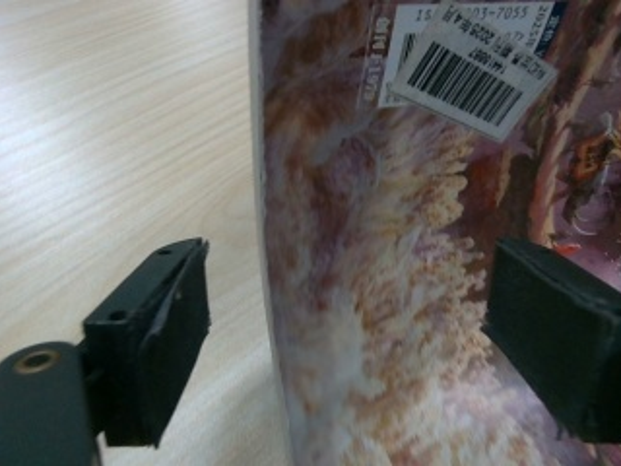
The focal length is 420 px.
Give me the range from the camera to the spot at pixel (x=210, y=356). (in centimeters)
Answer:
I'd estimate 13.5cm.
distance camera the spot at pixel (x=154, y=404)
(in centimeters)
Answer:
6.8cm or so.
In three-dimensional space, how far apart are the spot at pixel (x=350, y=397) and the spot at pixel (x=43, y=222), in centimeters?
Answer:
Straight line: 13.6cm.
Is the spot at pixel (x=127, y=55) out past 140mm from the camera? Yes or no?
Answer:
yes
